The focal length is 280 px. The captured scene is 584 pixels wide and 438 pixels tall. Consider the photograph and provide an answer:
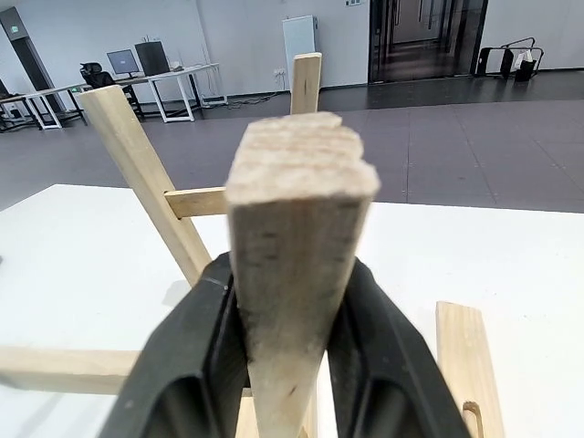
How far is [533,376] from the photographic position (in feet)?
0.661

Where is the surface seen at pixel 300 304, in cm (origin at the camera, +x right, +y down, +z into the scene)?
(0.2, 1.6, 6.4)

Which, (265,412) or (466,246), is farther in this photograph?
(466,246)

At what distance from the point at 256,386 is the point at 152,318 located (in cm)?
25.0

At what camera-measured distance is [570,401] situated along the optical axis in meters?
0.184

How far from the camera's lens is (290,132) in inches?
2.70

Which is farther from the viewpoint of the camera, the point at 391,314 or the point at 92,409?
the point at 92,409

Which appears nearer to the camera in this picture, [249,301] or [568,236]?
[249,301]

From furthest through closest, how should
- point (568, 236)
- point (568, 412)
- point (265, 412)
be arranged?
point (568, 236) → point (568, 412) → point (265, 412)

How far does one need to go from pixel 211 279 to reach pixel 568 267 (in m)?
0.368

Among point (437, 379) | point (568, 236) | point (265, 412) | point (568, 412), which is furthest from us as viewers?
point (568, 236)

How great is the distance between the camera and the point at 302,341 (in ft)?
0.235

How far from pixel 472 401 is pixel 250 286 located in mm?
216

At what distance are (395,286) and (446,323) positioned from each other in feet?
0.188

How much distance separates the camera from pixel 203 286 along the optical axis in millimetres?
67

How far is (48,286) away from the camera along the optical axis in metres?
0.353

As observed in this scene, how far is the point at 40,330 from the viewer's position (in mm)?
295

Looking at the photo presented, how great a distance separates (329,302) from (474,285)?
0.910ft

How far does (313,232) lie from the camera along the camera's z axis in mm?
56

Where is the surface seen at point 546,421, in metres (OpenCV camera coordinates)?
(0.169, 0.123, 0.178)

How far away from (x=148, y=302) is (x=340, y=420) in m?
0.299

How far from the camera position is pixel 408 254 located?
324 millimetres

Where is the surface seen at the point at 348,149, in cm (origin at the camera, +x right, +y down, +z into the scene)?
(1.3, -1.9, 6.2)
